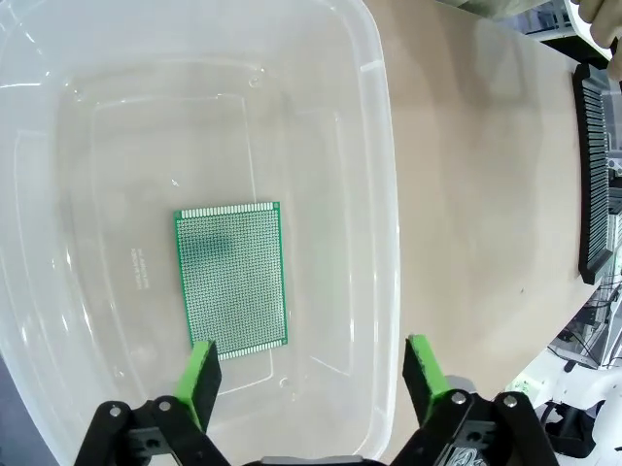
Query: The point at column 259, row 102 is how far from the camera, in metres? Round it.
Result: I'd say 0.25 m.
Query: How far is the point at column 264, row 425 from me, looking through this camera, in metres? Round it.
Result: Looks like 0.29 m.
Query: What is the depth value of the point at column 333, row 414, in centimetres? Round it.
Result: 33 cm.
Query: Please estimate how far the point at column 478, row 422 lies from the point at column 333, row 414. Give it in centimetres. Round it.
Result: About 27 cm.
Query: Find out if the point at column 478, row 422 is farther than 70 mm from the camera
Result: yes
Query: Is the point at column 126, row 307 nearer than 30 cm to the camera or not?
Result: yes
